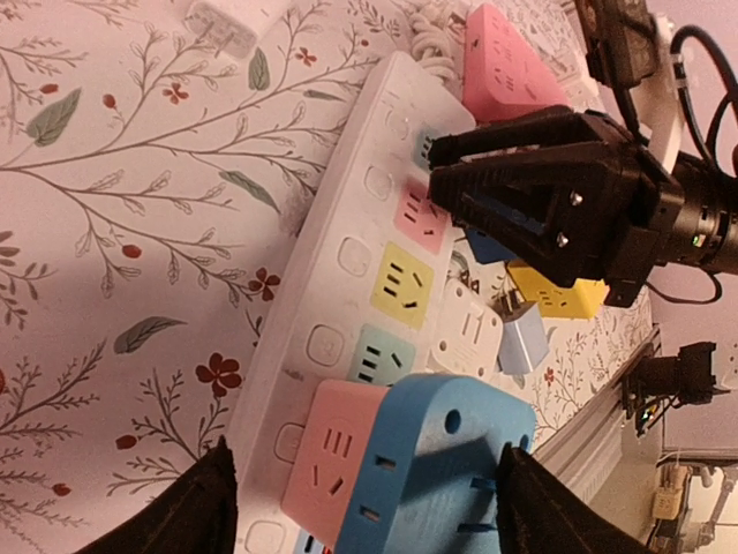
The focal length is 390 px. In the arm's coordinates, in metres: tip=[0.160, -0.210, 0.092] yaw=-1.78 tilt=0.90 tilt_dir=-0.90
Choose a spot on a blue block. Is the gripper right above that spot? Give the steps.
Blue block: pixel (423, 496)
Going straight down, the gripper lands at: (366, 470)
Offset right in the image ~ 0.000 m
Offset up in the image ~ -0.001 m
Image right, in the arm's axes = (cos(yaw), sin(yaw)) = (cos(-1.78), sin(-1.78)) = (-0.208, -0.978)
Image up, in the arm's axes = (-sin(yaw), cos(yaw)) = (0.978, -0.208)
Move = offset right * image right + offset up * image up = 0.000 * (-0.208, -0.978) + (-0.001) * (0.978, -0.208) = (-0.001, 0.000) m
New position = tip + move = (0.160, -0.210) + (-0.001, 0.000) = (0.159, -0.210) m
Distance to move = sqrt((-0.001)**2 + 0.000**2) = 0.001 m
Lined up (within 0.02 m)? 0.001 < 0.02, so yes
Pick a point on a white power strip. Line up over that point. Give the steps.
White power strip: pixel (364, 274)
Going straight down, the gripper lands at: (366, 470)
Offset right in the image ~ 0.043 m
Offset up in the image ~ 0.066 m
Image right, in the arm's axes = (cos(yaw), sin(yaw)) = (cos(-1.78), sin(-1.78)) = (-0.208, -0.978)
Image up, in the arm's axes = (-sin(yaw), cos(yaw)) = (0.978, -0.208)
Move = offset right * image right + offset up * image up = 0.043 * (-0.208, -0.978) + 0.066 * (0.978, -0.208) = (0.056, -0.056) m
New position = tip + move = (0.160, -0.210) + (0.056, -0.056) = (0.216, -0.266) m
Distance to move = sqrt(0.056**2 + (-0.056)**2) = 0.079 m
Lined up before the move (within 0.02 m)? 0.079 >= 0.02, so no
